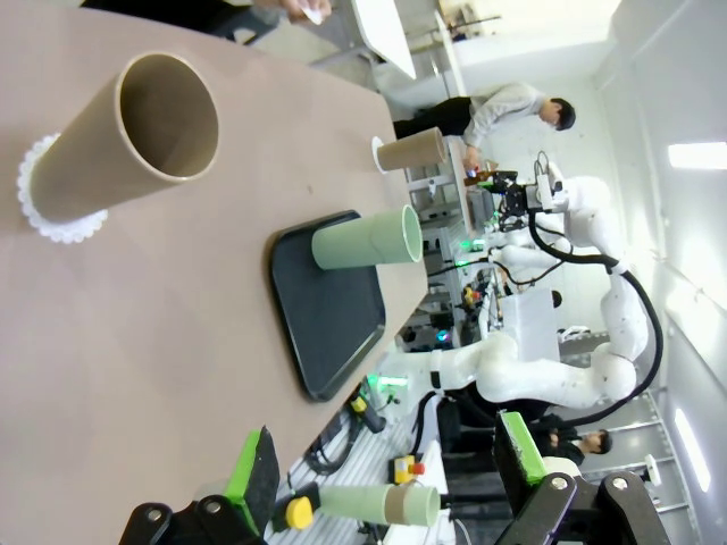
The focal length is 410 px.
In this image, is the cup at column 387, row 237 narrower than 40 millimeters?

no

If I'm looking through this camera, how far away is the cup at column 387, row 237? Tell me briefly.

585 millimeters or so.

Give me the longest visible dimension of the cup at column 387, row 237. Answer in a sentence.

I'd say 172 millimeters.

